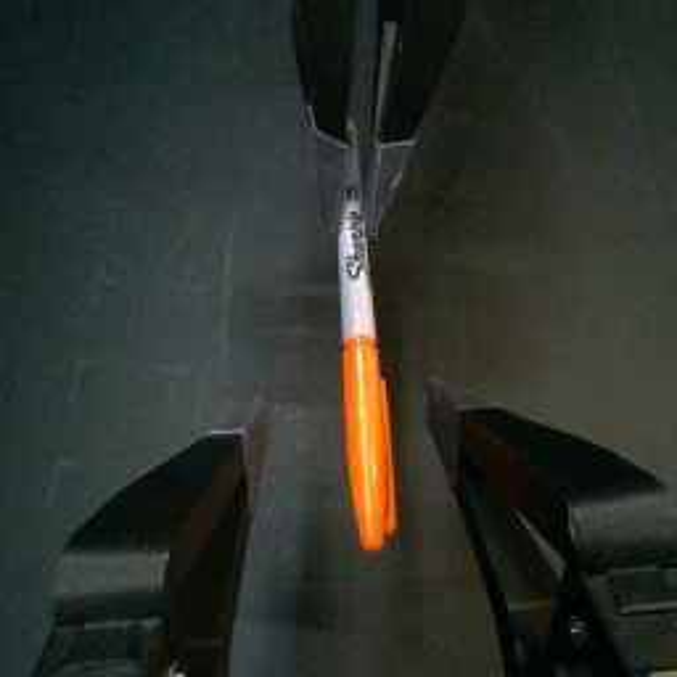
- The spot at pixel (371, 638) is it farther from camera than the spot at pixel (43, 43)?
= no
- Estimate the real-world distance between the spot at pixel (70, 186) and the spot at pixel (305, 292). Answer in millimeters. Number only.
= 149
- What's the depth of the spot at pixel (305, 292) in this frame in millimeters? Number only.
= 230
